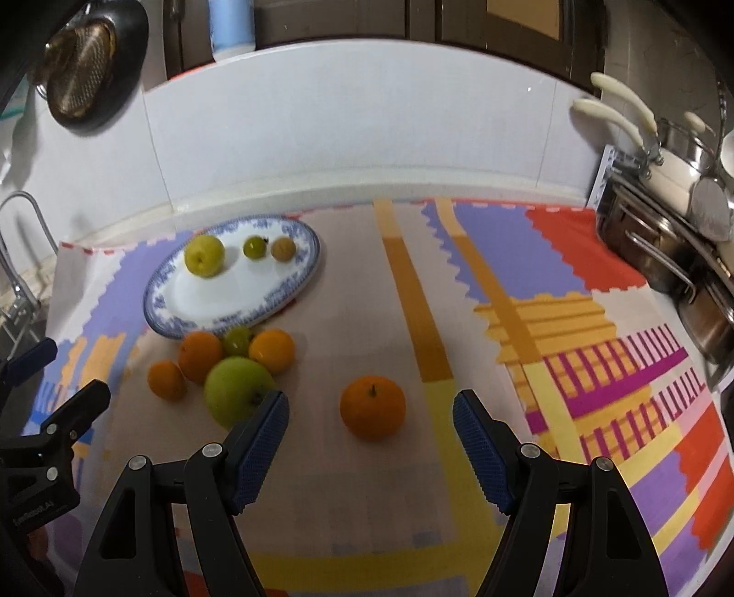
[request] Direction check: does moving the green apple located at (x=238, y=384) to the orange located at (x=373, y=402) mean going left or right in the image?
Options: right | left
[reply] right
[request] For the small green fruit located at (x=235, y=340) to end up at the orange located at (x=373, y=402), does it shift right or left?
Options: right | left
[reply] right
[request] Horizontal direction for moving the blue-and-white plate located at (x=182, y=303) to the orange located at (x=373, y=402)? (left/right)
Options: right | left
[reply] right
